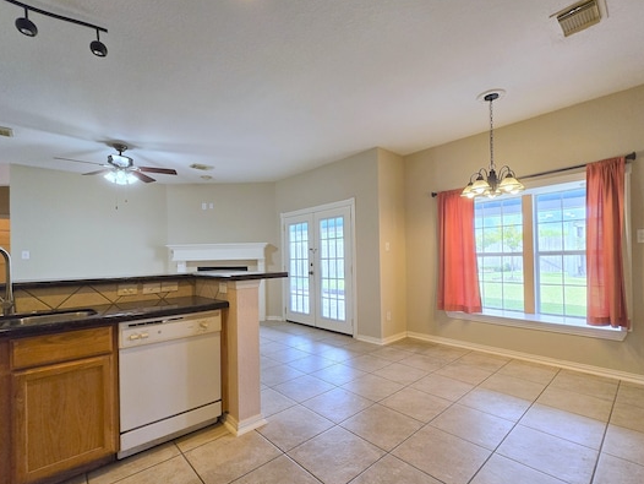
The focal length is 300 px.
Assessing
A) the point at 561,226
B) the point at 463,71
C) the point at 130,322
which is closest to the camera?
the point at 130,322

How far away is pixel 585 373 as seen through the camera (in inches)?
113

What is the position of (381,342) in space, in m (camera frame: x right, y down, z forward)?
(0.83, 1.39, 4.06)

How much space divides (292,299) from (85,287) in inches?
151

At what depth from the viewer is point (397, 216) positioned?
4.42 metres

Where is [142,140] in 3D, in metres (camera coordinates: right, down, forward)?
(-2.26, -1.27, 4.03)

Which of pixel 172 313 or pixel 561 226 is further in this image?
pixel 561 226

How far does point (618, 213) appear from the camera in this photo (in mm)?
2707

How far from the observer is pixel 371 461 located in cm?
174

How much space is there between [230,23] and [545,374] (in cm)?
403

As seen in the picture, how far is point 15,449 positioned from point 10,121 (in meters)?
3.50

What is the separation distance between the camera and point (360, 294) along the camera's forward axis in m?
4.37

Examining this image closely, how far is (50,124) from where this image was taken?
3.52 metres

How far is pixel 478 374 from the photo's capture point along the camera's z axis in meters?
2.94

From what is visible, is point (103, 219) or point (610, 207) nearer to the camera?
point (610, 207)

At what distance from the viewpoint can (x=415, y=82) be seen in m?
2.68

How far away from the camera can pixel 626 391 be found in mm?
2465

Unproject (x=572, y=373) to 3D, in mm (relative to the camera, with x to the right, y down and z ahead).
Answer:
(2539, 1332, 2888)

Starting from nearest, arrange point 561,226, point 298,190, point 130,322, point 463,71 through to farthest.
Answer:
point 130,322
point 463,71
point 561,226
point 298,190

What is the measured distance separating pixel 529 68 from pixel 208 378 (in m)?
3.46

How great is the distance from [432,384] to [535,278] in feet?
6.10

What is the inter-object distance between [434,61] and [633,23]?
1.26 metres

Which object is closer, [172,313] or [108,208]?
[172,313]
